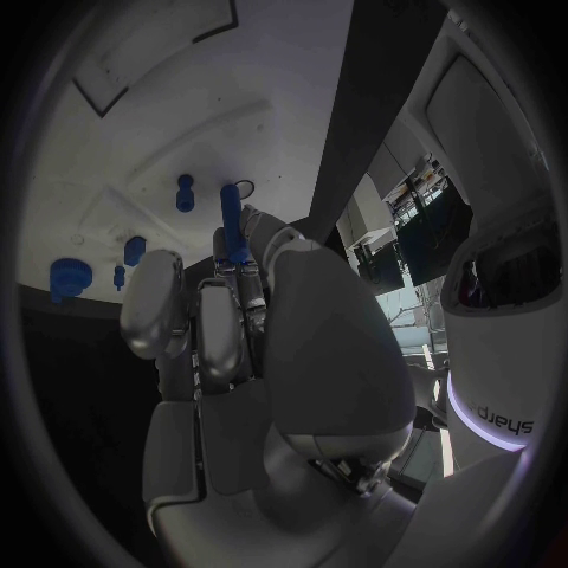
**Question:** i need the depth for the surface at (413, 185)
Use millimeters. No need to be exact. Tell me briefly.
**Answer:** About 703 millimetres from the camera.

**Question:** i need the depth for the surface at (275, 200)
Use millimeters. No need to be exact. Tell me briefly.
**Answer:** About 173 millimetres from the camera.

**Question:** i need the depth for the surface at (200, 262)
Use millimeters. No need to be exact. Tell me briefly.
**Answer:** About 234 millimetres from the camera.

